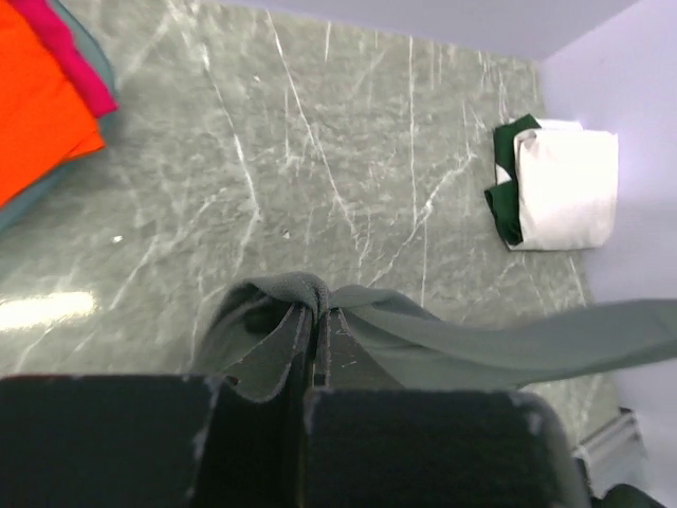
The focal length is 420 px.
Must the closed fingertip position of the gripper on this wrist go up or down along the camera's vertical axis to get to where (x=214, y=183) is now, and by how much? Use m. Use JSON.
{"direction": "up", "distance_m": 0.097}

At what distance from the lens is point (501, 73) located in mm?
753

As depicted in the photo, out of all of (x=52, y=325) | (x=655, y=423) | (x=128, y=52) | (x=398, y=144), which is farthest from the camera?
(x=655, y=423)

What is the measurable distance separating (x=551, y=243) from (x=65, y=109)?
0.683m

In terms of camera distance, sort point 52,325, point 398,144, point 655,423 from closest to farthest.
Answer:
point 52,325, point 398,144, point 655,423

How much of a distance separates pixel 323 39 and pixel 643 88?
0.560 meters

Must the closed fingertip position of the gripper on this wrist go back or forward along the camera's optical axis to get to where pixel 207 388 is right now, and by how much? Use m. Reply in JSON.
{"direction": "back", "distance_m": 0.113}

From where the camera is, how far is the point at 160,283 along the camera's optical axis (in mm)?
408

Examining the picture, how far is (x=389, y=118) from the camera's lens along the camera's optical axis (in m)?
0.596

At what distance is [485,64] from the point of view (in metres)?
0.732

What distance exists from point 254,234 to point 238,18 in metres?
0.268

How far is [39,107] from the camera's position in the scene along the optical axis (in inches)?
11.74

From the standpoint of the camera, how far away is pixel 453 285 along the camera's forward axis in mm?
605

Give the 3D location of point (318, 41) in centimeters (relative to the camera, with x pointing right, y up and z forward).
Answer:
(-2.4, 28.9, 55.4)

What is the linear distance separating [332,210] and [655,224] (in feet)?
1.928

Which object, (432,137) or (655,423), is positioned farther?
(655,423)

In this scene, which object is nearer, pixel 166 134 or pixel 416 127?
pixel 166 134

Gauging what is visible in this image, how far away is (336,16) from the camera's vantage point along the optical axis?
0.567 metres

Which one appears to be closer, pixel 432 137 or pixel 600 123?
pixel 432 137

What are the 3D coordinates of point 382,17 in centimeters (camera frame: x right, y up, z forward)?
(6.5, 34.5, 59.3)

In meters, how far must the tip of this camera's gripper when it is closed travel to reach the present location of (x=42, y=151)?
0.272

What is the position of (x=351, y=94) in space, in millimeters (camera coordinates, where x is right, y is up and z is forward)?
(20, 223, 568)

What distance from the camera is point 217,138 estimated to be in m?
0.461

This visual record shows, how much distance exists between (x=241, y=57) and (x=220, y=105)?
72mm

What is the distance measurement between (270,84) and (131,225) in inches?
9.46

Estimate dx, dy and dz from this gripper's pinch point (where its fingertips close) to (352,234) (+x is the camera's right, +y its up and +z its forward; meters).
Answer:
(0.026, 0.046, 0.382)

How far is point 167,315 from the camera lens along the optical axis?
406 millimetres
